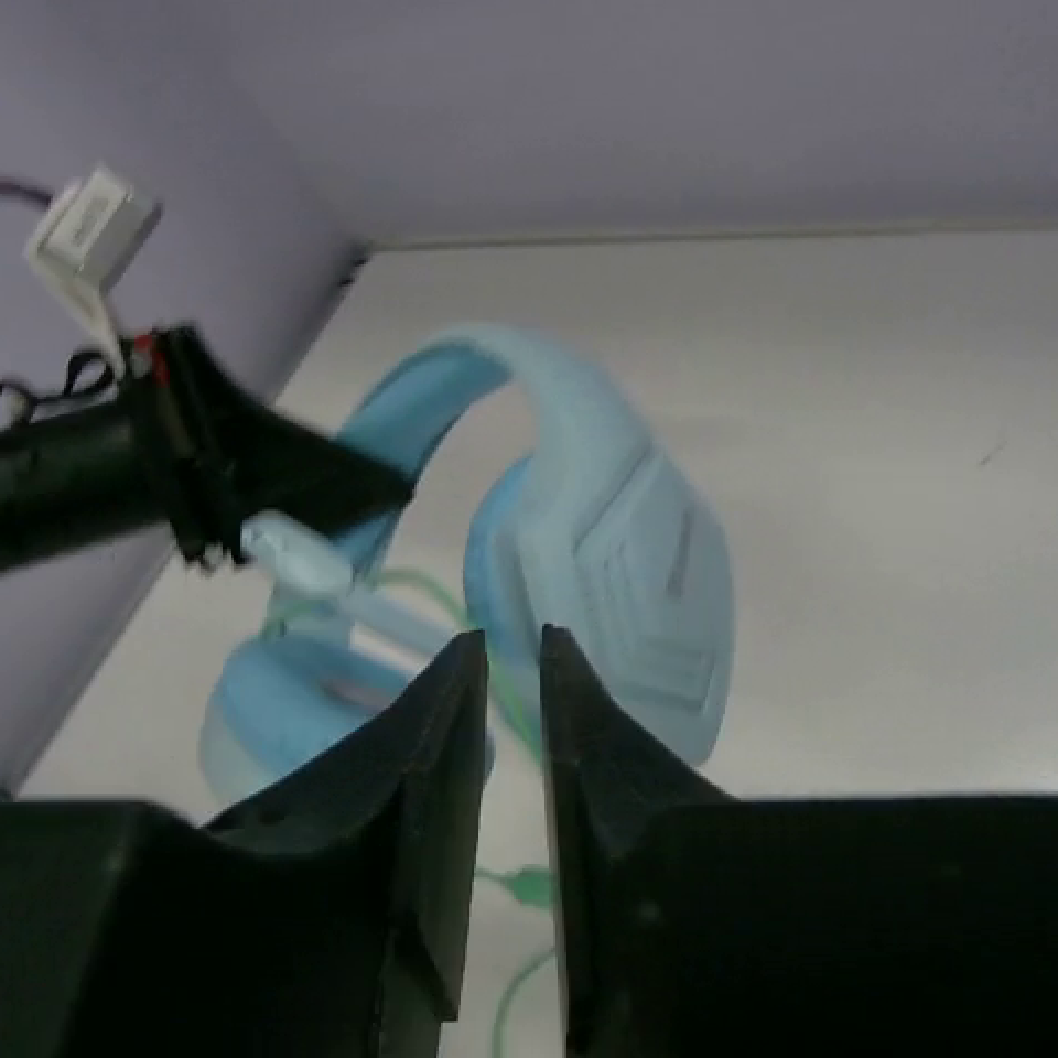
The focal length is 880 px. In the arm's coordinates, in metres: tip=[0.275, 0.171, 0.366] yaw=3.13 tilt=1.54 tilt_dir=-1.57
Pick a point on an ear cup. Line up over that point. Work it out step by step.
Ear cup: at (499, 607)
Going straight down, the gripper lands at: (837, 992)
Gap right in the image ≈ -0.040 m
Gap up in the image ≈ 0.061 m
Image right, in the arm's axes = (cos(yaw), sin(yaw)) = (cos(3.13), sin(3.13)) = (-1.000, 0.012)
Image up, in the arm's axes = (-sin(yaw), cos(yaw)) = (-0.012, -1.000)
Move = gap right × image right + gap up × image up = -0.040 × (-1.000, 0.012) + 0.061 × (-0.012, -1.000) = (0.039, -0.061) m
New position = tip + move = (0.275, 0.171) + (0.039, -0.061) = (0.314, 0.110) m
Length of the move = √(0.039² + (-0.061)²) = 0.072 m
Lined up already (within 0.02 m)? 0.072 ≥ 0.02, so no
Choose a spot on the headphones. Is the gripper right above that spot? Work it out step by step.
Headphones: at (591, 538)
Going straight down, the gripper lands at: (837, 992)
Gap right in the image ≈ -0.010 m
Gap up in the image ≈ 0.077 m
Image right, in the arm's axes = (cos(yaw), sin(yaw)) = (cos(3.13), sin(3.13)) = (-1.000, 0.012)
Image up, in the arm's axes = (-sin(yaw), cos(yaw)) = (-0.012, -1.000)
Move = gap right × image right + gap up × image up = -0.010 × (-1.000, 0.012) + 0.077 × (-0.012, -1.000) = (0.009, -0.077) m
New position = tip + move = (0.275, 0.171) + (0.009, -0.077) = (0.284, 0.094) m
Length of the move = √(0.009² + (-0.077)²) = 0.078 m
Lined up (within 0.02 m)? 0.078 ≥ 0.02, so no
